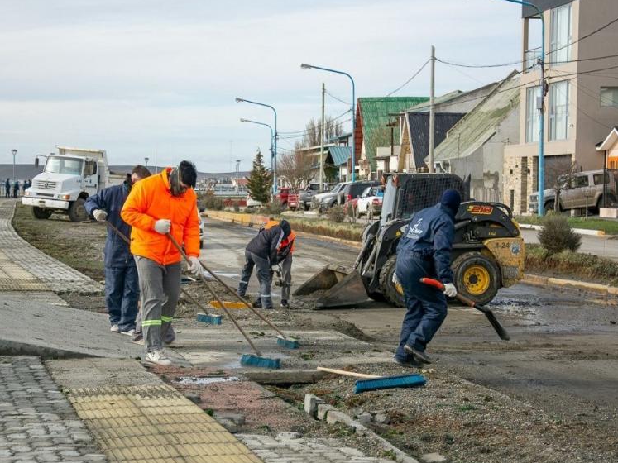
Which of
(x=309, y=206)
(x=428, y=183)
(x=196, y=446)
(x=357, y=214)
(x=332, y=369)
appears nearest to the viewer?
(x=196, y=446)

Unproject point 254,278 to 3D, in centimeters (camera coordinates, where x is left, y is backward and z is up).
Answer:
(108, -1979, -93)

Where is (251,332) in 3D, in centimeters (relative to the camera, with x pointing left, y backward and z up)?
(67, -1145, -116)

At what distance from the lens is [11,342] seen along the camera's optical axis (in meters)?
8.81

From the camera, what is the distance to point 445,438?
6642 mm

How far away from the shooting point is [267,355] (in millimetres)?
9717

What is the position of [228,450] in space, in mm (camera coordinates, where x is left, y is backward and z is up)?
(470, -5830, -1280)

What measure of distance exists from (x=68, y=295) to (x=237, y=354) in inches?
234

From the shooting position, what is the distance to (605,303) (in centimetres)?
1646

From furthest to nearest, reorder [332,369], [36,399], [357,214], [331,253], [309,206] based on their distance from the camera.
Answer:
[309,206], [357,214], [331,253], [332,369], [36,399]

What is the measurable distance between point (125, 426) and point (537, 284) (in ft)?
47.5

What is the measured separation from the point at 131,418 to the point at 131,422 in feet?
0.31

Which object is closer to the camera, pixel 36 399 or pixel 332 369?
pixel 36 399

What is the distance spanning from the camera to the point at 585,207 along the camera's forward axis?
1580 inches

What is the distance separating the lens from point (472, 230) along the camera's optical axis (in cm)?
1565

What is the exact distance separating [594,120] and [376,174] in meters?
37.0

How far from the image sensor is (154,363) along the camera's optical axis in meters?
8.92

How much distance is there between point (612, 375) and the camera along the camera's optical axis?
30.5ft

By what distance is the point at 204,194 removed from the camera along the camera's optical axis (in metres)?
68.0

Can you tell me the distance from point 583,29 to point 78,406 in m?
39.2

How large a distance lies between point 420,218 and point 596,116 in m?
35.8

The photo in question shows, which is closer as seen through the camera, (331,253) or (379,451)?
(379,451)

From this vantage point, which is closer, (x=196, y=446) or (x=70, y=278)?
(x=196, y=446)
